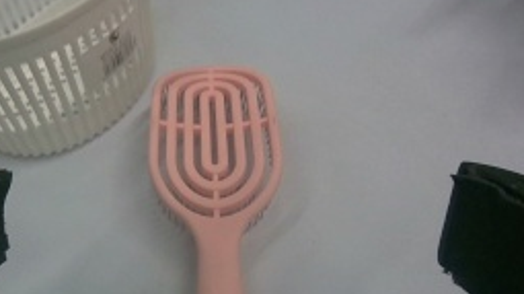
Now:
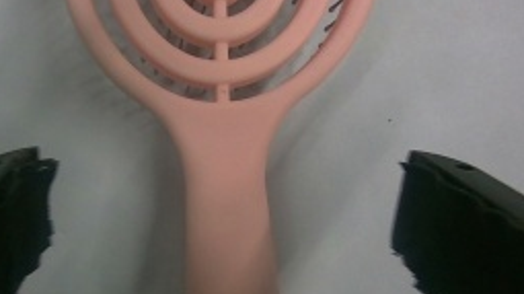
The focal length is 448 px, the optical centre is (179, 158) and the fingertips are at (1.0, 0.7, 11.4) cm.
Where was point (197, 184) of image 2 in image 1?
[203, 254]
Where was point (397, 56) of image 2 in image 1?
[315, 211]
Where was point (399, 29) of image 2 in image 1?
[315, 199]
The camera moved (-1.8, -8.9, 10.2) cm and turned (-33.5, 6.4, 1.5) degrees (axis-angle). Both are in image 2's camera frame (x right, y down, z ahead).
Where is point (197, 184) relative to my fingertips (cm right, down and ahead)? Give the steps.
Match in image 1: (203, 254)
Lens distortion: small
With the camera's turn undone = (203, 254) rotated by (33.5, -6.4, -1.5) degrees = (150, -18)
Disparity in y = -18 - 184 = -202 px
Pixels from centre = -18 - 158 = -176 px
Depth = (focal length * move down - pixels from centre * move ahead) / disparity = (448 * (-8.9) - (-176) * 10.2) / (-202) = (-3987.2 - (-1795.2)) / (-202) = -2192 / (-202) = 10.9 cm
Right of the camera = (x - centre x) * depth / focal length = (197 - 179) * 10.9 / 448 = 0.4 cm
Down from the camera = (y - centre y) * depth / focal length = (184 - 158) * 10.9 / 448 = 0.6 cm
Offset = (right, down, depth) - fingertips = (0.4, 0.6, 10.9) - (1.0, 0.7, 11.4) = (-0.6, -0.1, -0.5) cm
Would closing now pinch that exact spot? yes
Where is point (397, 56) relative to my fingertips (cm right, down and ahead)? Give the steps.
Match in image 1: (315, 211)
Lens distortion: small
With the camera's turn undone = (315, 211) rotated by (33.5, -6.4, -1.5) degrees = (270, -69)
Disparity in x = 270 - 397 = -127 px
Pixels from centre = 270 - 179 = 91 px
Depth = (focal length * move right - pixels from centre * move ahead) / disparity = (448 * (-1.8) - 91 * 10.2) / (-127) = (-806.4 - 928.2) / (-127) = -1734.6 / (-127) = 13.7 cm
Right of the camera = (x - centre x) * depth / focal length = (397 - 179) * 13.7 / 448 = 6.7 cm
Down from the camera = (y - centre y) * depth / focal length = (56 - 158) * 13.7 / 448 = -3.1 cm
Offset = (right, down, depth) - fingertips = (6.7, -3.1, 13.7) - (1.0, 0.7, 11.4) = (5.7, -3.8, 2.3) cm
Would closing now pinch that exact spot? no
